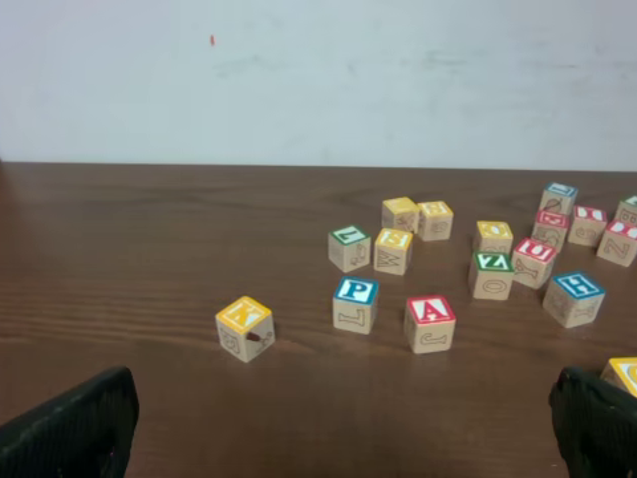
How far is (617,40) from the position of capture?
502 millimetres

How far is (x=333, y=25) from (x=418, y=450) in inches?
18.72

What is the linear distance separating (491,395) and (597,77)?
18.10 inches

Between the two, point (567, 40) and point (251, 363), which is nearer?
point (251, 363)

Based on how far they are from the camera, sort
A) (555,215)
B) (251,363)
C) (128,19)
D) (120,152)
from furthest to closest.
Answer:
(120,152), (128,19), (555,215), (251,363)

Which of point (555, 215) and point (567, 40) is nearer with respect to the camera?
point (555, 215)

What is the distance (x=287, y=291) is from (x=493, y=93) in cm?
38.3

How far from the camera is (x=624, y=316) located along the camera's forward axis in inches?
13.42

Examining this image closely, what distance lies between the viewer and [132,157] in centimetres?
64.5

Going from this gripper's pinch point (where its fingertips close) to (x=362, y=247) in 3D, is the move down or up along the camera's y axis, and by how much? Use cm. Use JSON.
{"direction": "up", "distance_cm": 2.6}

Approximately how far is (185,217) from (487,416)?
38.0cm

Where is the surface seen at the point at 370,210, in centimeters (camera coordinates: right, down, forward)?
(6.2, -3.3, 50.6)

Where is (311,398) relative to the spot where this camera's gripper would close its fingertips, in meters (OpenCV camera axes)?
(-0.009, 0.073, 0.194)

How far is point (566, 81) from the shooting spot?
1.745 feet

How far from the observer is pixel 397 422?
271 mm

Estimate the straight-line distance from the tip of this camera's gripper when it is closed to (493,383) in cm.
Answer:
23.9

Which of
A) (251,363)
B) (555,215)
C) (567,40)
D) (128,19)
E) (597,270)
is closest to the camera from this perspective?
(251,363)

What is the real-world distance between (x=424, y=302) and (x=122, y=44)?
50.5 cm

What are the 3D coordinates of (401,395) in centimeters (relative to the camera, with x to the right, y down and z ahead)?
(5.6, 10.5, 28.8)

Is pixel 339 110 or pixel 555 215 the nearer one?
pixel 555 215

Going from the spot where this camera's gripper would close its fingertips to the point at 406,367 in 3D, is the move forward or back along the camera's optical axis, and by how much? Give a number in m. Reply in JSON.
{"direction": "forward", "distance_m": 0.213}

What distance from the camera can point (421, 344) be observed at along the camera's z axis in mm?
313

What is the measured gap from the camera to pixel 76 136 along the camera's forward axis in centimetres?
63.6

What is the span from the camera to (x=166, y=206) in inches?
20.93

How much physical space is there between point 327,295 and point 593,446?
30.4 centimetres

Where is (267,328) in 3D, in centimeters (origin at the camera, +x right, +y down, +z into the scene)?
(-3.7, 6.6, 32.0)

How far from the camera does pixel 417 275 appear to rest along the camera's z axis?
0.398 meters
